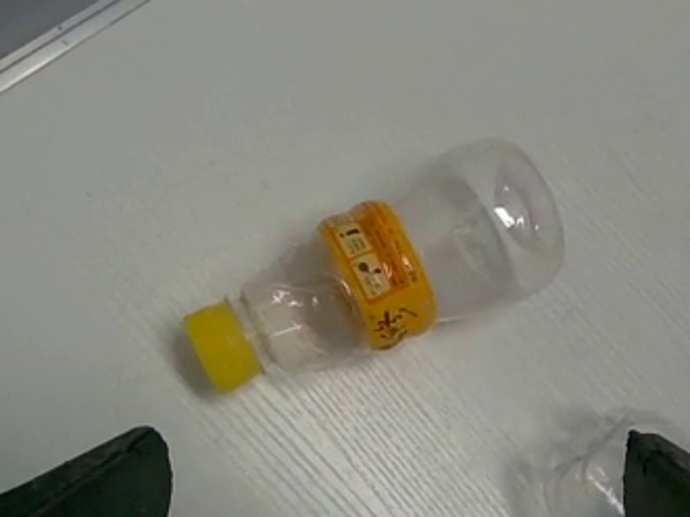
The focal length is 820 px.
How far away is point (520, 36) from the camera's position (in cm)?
40.0

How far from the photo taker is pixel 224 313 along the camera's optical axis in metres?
0.304

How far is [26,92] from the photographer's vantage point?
351 millimetres

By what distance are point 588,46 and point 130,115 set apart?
21.8cm

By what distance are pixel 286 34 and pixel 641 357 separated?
21.6cm

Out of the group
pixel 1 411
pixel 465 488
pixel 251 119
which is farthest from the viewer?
pixel 251 119

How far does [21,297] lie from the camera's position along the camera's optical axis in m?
0.327

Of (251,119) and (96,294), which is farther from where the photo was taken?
(251,119)

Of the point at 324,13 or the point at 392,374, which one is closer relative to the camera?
the point at 392,374

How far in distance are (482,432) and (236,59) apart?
0.632ft

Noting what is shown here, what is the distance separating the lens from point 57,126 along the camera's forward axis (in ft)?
1.142

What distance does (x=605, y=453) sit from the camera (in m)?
0.305

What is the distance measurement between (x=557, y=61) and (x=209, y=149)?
0.172 meters

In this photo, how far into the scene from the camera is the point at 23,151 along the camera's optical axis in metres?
0.343

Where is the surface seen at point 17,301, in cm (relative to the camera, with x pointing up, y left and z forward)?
(-1.7, 12.5, 32.6)

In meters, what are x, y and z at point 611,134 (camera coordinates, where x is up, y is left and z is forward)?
(0.060, -0.130, 0.395)

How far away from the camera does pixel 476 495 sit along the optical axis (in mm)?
336

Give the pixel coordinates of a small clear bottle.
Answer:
(376, 284)
